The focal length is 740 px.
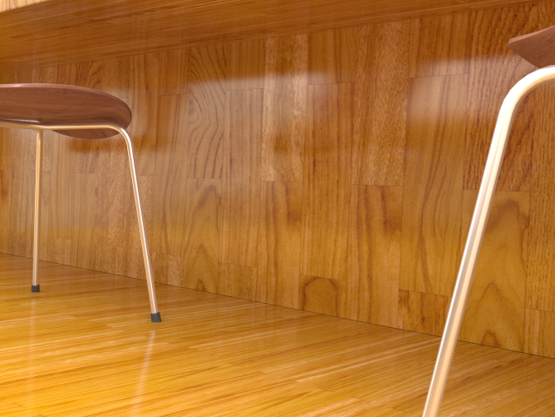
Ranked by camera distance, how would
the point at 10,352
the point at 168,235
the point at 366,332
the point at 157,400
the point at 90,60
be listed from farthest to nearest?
the point at 90,60
the point at 168,235
the point at 366,332
the point at 10,352
the point at 157,400

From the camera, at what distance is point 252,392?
35.6 inches

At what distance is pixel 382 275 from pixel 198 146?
0.57 metres

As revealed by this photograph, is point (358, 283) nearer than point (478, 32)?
No

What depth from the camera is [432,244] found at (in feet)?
4.24

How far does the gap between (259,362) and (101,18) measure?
0.76 m

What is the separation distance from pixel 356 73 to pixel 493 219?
39 centimetres

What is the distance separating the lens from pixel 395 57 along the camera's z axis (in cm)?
134

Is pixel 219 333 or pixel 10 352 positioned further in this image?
pixel 219 333

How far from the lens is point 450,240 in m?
1.27

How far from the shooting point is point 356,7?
1240mm

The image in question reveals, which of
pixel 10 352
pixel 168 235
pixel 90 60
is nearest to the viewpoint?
pixel 10 352

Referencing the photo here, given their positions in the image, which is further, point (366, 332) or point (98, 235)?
point (98, 235)

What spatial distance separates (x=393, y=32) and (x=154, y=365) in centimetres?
74

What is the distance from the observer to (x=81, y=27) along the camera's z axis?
1.51 meters

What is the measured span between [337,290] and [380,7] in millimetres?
538

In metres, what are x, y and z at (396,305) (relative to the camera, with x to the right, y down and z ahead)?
(0.22, 0.18, 1.34)

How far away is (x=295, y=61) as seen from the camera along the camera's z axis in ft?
4.92

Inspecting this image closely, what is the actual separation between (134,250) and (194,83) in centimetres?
45

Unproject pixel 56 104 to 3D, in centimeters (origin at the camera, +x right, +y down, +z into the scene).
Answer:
(-36, -17, 119)

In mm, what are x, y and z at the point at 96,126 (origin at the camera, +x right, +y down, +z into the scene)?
(-324, -146, 1318)

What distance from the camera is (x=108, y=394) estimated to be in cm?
87

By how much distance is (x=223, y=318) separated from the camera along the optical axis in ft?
4.50
